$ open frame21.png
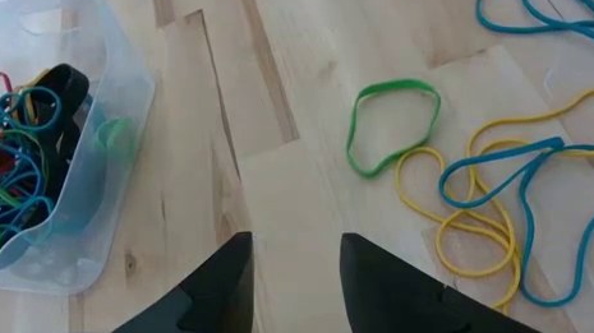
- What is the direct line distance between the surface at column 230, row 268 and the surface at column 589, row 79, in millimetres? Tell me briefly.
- It comes to 236mm.
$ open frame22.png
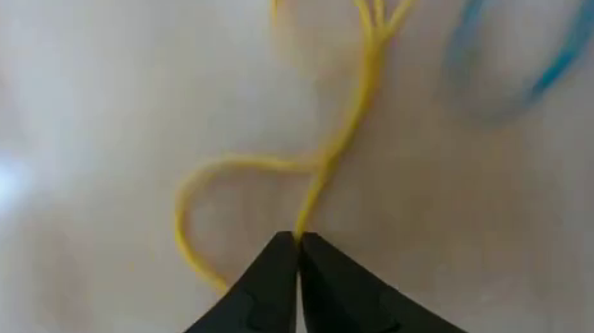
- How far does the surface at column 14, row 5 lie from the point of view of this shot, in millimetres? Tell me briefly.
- It's roughly 118mm from the lens.
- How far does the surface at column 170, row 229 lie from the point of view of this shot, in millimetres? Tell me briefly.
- About 119mm from the camera.
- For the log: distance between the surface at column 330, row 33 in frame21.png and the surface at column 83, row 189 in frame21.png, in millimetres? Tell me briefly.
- Roughly 194mm.
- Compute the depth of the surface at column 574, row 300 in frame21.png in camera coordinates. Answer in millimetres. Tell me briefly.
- Looks like 191mm.
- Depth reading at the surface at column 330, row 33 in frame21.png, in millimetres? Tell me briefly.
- Estimated at 294mm.
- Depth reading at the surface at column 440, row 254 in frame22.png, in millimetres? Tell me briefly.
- The camera is 105mm from the surface at column 440, row 254 in frame22.png.
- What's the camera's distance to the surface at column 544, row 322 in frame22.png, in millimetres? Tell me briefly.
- Approximately 102mm.
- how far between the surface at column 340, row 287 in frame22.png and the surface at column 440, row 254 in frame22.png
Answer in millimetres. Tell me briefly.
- Roughly 41mm.
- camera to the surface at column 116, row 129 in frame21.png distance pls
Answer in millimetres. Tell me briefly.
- 287mm or so.
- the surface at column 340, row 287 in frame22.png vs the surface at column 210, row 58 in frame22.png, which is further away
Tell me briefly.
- The surface at column 210, row 58 in frame22.png, by depth.
